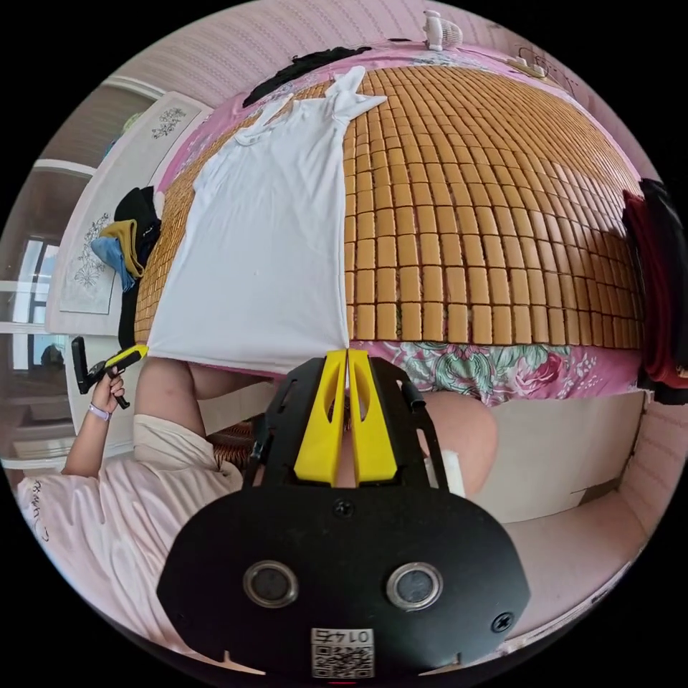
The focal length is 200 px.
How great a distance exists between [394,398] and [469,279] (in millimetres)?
188

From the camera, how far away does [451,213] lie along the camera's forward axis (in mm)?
193

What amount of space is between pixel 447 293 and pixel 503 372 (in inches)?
4.44

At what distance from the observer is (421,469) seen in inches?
2.23

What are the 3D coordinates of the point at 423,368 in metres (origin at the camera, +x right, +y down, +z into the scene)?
(0.093, 0.020, 0.224)

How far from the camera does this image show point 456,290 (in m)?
0.196

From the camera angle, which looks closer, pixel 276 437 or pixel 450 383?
pixel 276 437

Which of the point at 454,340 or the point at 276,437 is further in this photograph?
the point at 454,340

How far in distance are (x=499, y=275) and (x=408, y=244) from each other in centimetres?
11.3

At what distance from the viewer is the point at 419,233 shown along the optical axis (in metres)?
0.210

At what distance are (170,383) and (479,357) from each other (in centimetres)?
69.1

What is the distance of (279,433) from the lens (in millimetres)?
69

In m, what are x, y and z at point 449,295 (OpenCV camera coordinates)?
(0.116, -0.061, 0.200)

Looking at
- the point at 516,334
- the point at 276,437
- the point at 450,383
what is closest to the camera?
the point at 276,437

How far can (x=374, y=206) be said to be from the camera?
231mm

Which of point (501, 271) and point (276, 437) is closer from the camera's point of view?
point (276, 437)

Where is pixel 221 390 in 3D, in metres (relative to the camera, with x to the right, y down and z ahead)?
(-0.459, 0.147, 0.655)

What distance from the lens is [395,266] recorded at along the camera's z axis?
22.0cm

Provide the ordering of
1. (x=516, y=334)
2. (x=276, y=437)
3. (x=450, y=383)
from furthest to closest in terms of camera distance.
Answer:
(x=450, y=383) → (x=516, y=334) → (x=276, y=437)

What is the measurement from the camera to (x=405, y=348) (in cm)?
22.3

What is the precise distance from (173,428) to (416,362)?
51.1 centimetres

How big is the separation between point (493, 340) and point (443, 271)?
9.5 cm

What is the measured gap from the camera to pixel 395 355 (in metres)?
0.230
